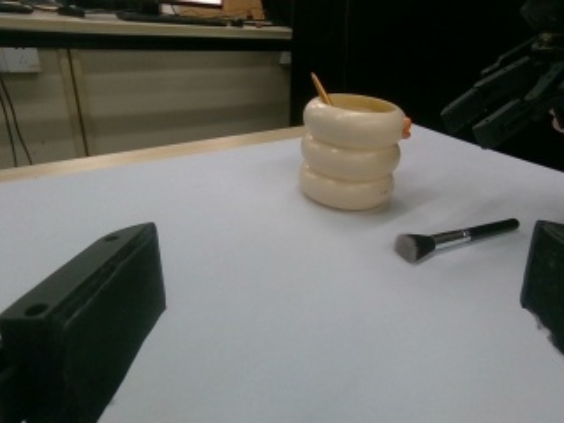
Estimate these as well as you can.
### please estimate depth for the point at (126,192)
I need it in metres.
Close to 0.39 metres.

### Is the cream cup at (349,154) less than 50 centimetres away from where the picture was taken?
Yes.

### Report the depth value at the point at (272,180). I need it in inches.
The camera is 17 inches from the point at (272,180).

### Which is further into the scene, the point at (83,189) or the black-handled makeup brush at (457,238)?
The point at (83,189), it's more distant.

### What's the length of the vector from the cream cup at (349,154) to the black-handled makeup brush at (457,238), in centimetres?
Looks like 12 centimetres.

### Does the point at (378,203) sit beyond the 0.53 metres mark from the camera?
No.

